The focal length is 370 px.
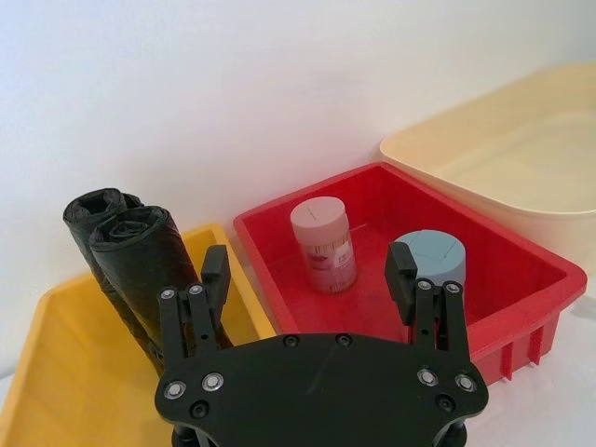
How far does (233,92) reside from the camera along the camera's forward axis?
1.213ft

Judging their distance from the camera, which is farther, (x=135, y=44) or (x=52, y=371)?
(x=135, y=44)

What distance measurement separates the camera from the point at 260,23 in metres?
0.360

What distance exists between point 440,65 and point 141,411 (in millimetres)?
480

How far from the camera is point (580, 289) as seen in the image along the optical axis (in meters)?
0.213

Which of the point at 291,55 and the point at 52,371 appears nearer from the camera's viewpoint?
the point at 52,371

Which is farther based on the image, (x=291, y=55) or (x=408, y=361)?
(x=291, y=55)

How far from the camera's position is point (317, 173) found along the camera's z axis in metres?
0.436

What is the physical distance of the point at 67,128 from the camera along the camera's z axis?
322 mm

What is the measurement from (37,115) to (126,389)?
246 millimetres

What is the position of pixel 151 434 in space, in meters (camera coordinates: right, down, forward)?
(-0.108, 0.158, 0.265)

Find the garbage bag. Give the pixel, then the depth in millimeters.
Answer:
[140,247], 187 millimeters

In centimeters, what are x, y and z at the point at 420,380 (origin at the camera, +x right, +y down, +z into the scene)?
(3.2, 4.3, 9.7)

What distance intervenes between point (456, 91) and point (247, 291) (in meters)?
0.383

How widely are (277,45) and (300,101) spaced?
6.1cm

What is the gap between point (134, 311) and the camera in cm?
21.1

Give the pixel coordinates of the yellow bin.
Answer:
(56, 372)

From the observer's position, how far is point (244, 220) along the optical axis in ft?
1.236

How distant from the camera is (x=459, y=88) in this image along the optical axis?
474 mm
